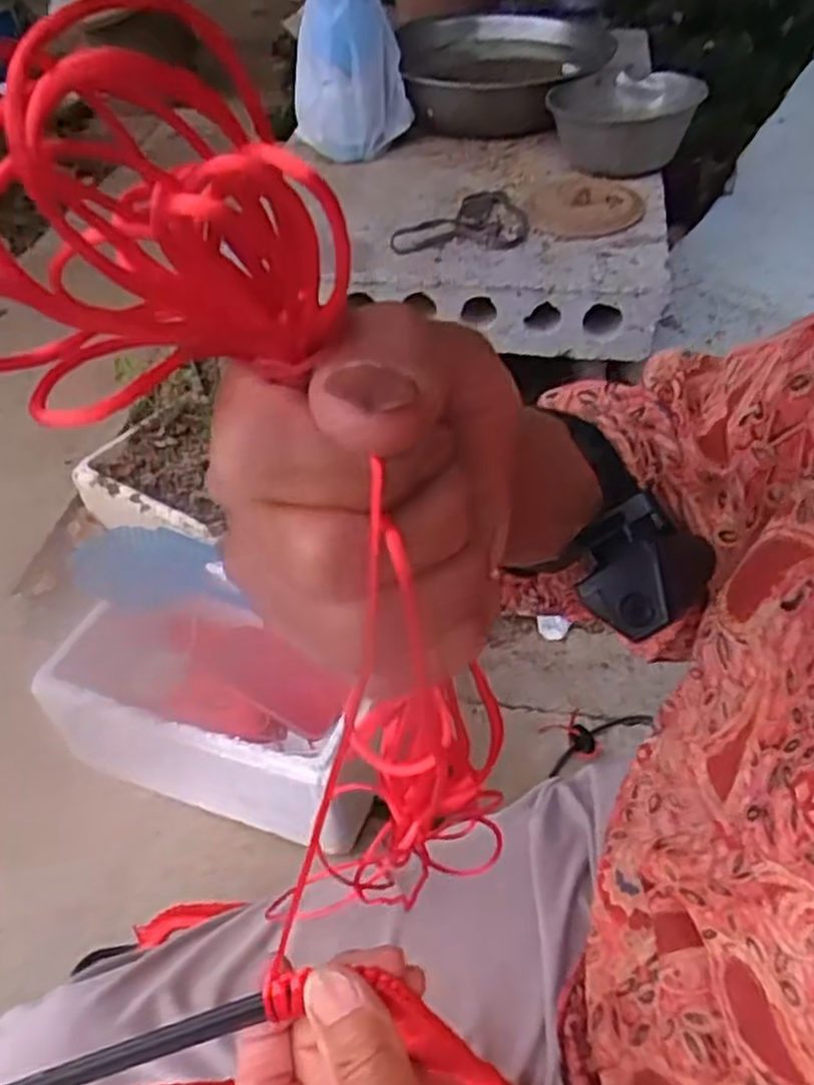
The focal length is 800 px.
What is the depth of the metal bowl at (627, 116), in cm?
92.3
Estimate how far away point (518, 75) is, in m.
1.00
